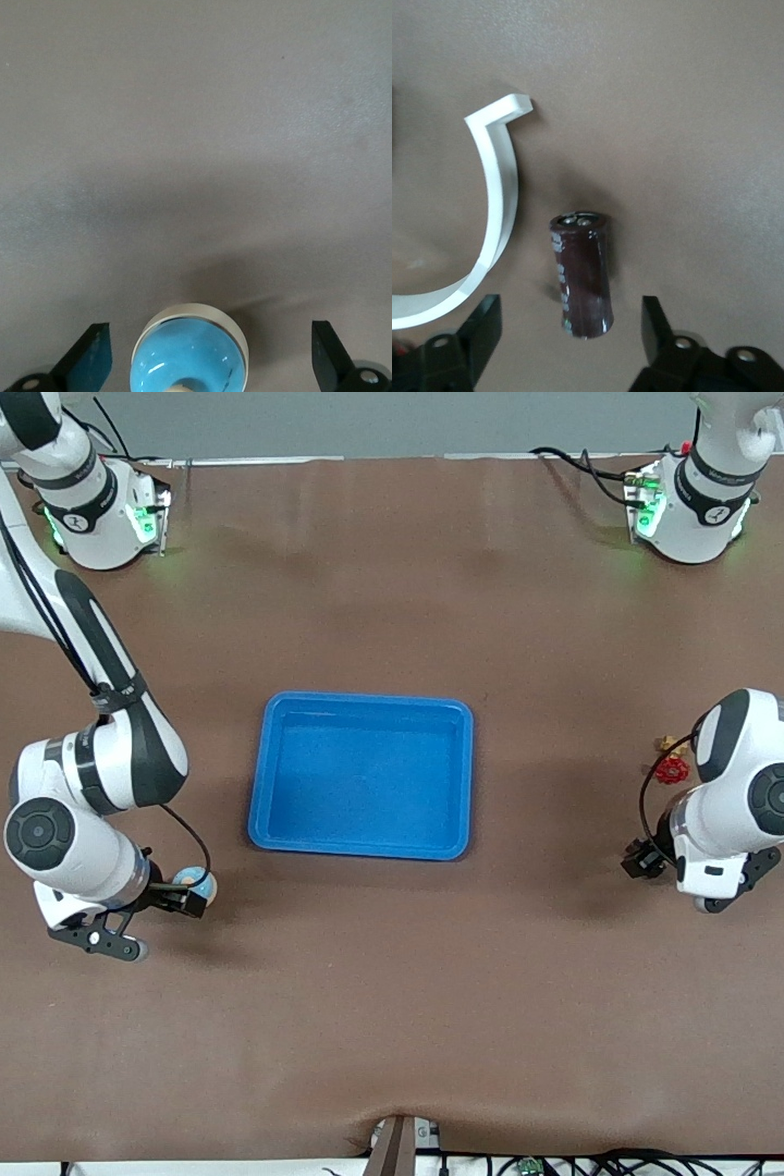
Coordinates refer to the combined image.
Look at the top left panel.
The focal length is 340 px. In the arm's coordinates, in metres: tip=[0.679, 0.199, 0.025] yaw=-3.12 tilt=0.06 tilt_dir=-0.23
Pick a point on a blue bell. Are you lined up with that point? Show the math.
Blue bell: pixel (188, 365)
Spot straight below the gripper: (215, 307)
Offset right in the picture ~ -0.010 m
Offset up in the picture ~ -0.015 m
Picture right, in the arm's axes = (cos(yaw), sin(yaw)) = (cos(-3.12), sin(-3.12)) = (-1.000, -0.022)
Picture up, in the arm's axes = (-sin(yaw), cos(yaw)) = (0.022, -1.000)
Move = offset right * picture right + offset up * picture up = -0.010 * (-1.000, -0.022) + (-0.015) * (0.022, -1.000) = (0.010, 0.015) m
Goal = tip + move = (0.679, 0.199) + (0.010, 0.015) = (0.689, 0.214) m
Distance to move = sqrt(0.010**2 + 0.015**2) = 0.018 m
Lined up (within 0.02 m)? 0.018 < 0.02, so yes
